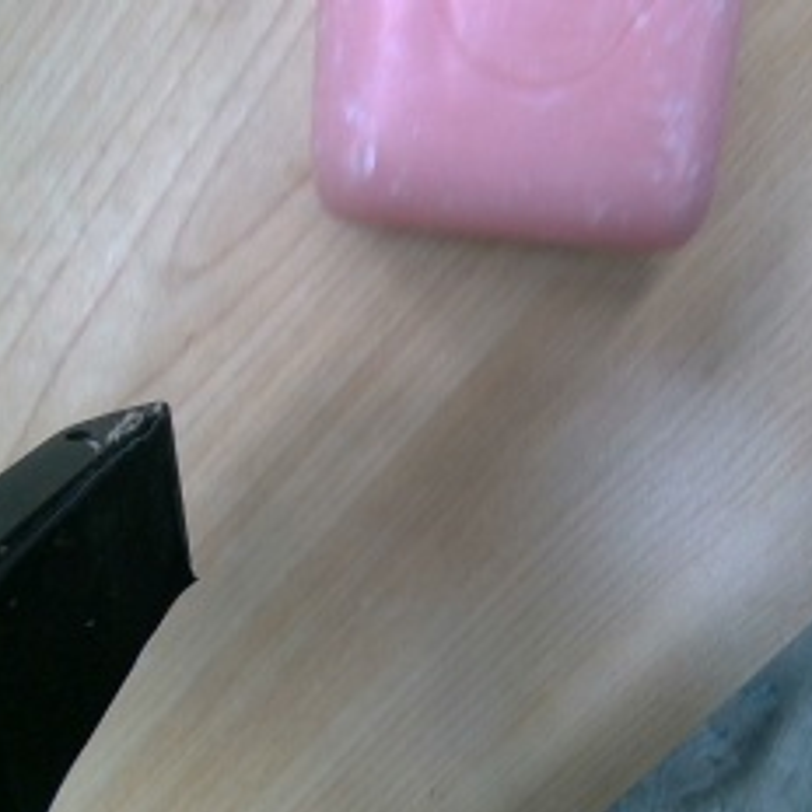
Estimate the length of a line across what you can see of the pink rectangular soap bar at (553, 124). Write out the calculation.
Real span ≈ 4.9 cm
Edges: (316, 124), (722, 124)
Span in the image = 722 − 316 = 406 px
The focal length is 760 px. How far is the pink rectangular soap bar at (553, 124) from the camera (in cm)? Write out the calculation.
Depth = focal length × real span ÷ span in the image = 760 × 4.9 ÷ 406 = 9.2 cm
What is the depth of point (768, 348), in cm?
12.8
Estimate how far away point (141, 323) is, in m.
0.125
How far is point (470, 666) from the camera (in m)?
0.144
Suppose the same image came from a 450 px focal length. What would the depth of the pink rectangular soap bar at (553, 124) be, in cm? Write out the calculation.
Depth = focal length × real span ÷ span in the image = 450 × 4.9 ÷ 406 = 5.4 cm
